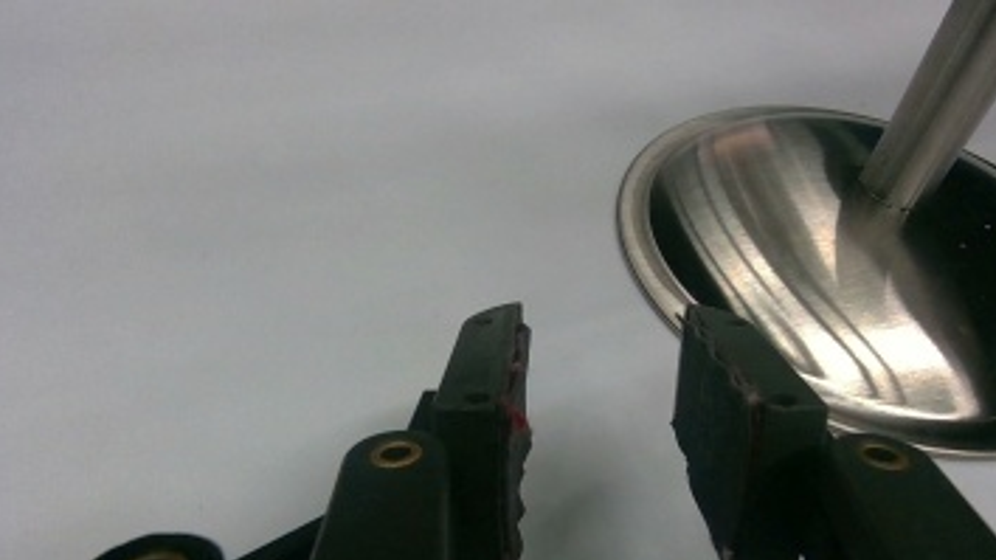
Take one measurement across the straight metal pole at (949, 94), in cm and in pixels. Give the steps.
Real size: about 1.9 cm
Opposite edges: (915, 72), (983, 117)
Size in pixels = sqrt((983 - 915)^2 + (117 - 72)^2) = 82 px
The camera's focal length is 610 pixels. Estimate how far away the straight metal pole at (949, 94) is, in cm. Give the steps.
Distance = focal length * real size / size in pixels = 610 * 1.9 / 82 = 14.1 cm
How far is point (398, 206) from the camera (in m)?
0.181
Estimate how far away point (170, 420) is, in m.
0.130
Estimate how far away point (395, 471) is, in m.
0.068
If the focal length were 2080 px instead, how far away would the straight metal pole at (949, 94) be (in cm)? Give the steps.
Distance = focal length * real size / size in pixels = 2080 * 1.9 / 82 = 48.2 cm
